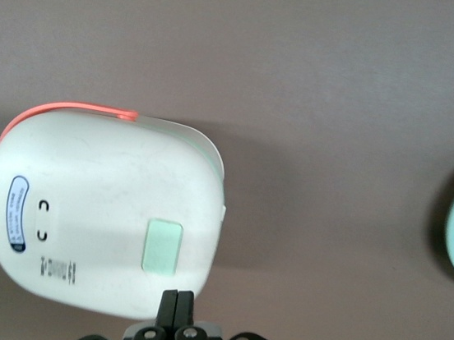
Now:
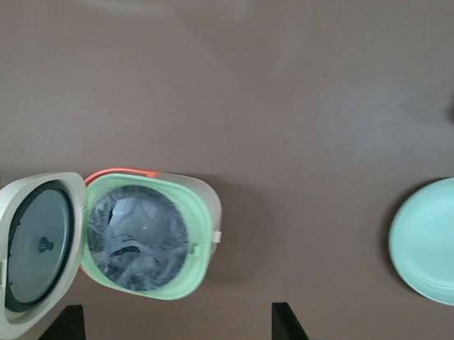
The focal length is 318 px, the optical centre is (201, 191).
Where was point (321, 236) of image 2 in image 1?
[354, 212]
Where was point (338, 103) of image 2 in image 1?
[404, 23]
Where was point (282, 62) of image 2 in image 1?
out of view
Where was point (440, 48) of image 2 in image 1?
out of view
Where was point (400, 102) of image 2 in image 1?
out of view
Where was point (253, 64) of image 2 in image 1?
out of view
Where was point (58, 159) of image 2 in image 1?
out of view
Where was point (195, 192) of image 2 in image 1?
[202, 148]
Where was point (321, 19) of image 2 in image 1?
out of view
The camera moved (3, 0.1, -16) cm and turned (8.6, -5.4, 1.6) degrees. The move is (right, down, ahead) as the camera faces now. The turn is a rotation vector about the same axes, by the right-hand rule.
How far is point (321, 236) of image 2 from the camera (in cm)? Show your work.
In image 1: (354, 212)
Lens distortion: small
With the camera's turn undone = (354, 212) rotated by (-8.6, 5.4, -1.6) degrees = (398, 258)
Disparity in x = 398 - 321 = 77 px
Pixels from centre = 398 - 201 = 197 px
Depth = (focal length × move right - pixels from centre × move ahead) / disparity = (318 × 3 - 197 × (-16)) / 77 = (954 - (-3152)) / 77 = 4106 / 77 = 53.3 cm
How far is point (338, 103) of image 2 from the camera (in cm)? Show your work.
In image 1: (404, 23)
Lens distortion: small
With the camera's turn undone = (404, 23) rotated by (-8.6, 5.4, -1.6) degrees = (429, 66)
Disparity in x = 429 - 338 = 91 px
Pixels from centre = 429 - 201 = 228 px
Depth = (focal length × move right - pixels from centre × move ahead) / disparity = (318 × 3 - 228 × (-16)) / 91 = (954 - (-3648)) / 91 = 4602 / 91 = 50.6 cm
